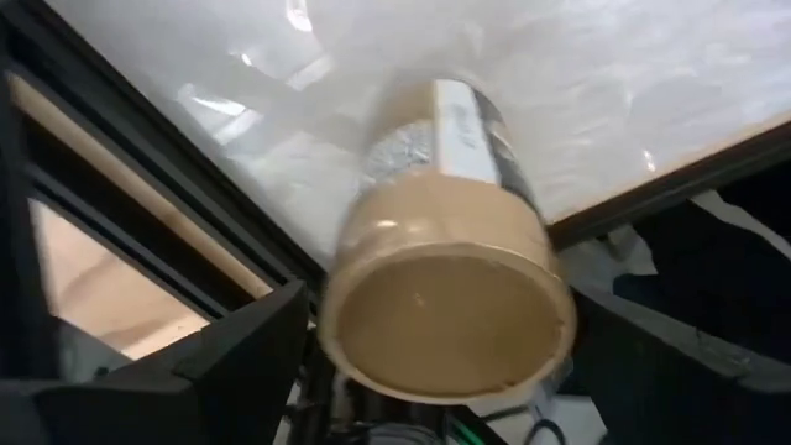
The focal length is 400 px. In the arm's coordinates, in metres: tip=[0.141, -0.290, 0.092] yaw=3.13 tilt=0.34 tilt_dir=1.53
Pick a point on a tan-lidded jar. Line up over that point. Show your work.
Tan-lidded jar: at (490, 339)
Where the gripper would land: (435, 296)
Gap right in the picture ≈ 0.012 m
Gap up in the picture ≈ 0.000 m
Picture right, in the arm's axes = (cos(yaw), sin(yaw)) = (cos(3.13), sin(3.13)) = (-1.000, 0.012)
Picture up, in the arm's axes = (-sin(yaw), cos(yaw)) = (-0.012, -1.000)
Move = gap right × picture right + gap up × picture up = 0.012 × (-1.000, 0.012) + 0.000 × (-0.012, -1.000) = (-0.012, 0.000) m
New position = tip + move = (0.141, -0.290) + (-0.012, 0.000) = (0.129, -0.290) m
Length of the move = √((-0.012)² + 0.000²) = 0.012 m
Lined up before moving (within 0.02 m)? 0.012 < 0.02, so yes
